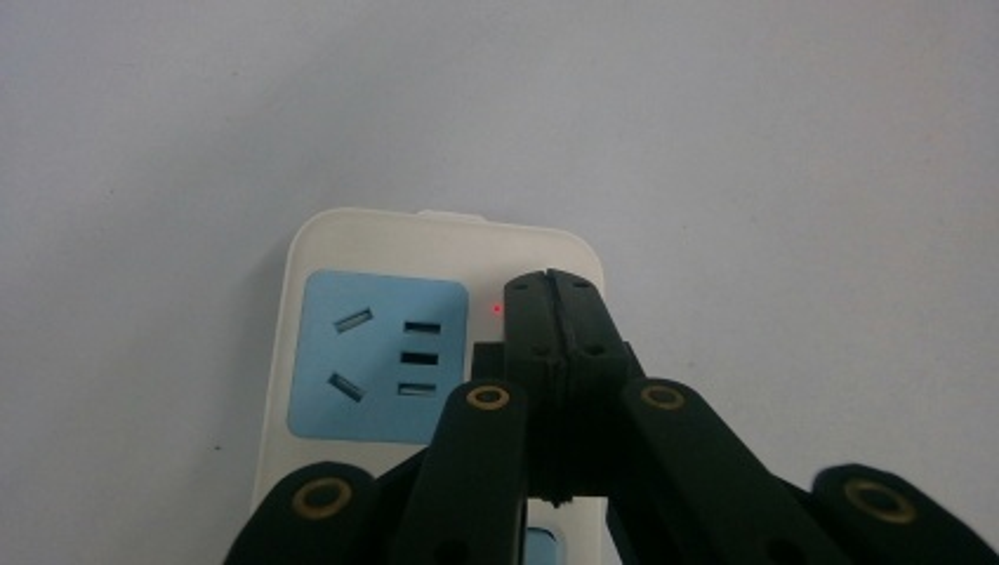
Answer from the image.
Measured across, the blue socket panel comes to 3.3 cm.
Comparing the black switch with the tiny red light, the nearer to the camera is the black switch.
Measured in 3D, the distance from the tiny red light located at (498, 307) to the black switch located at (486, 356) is 2.2 cm.
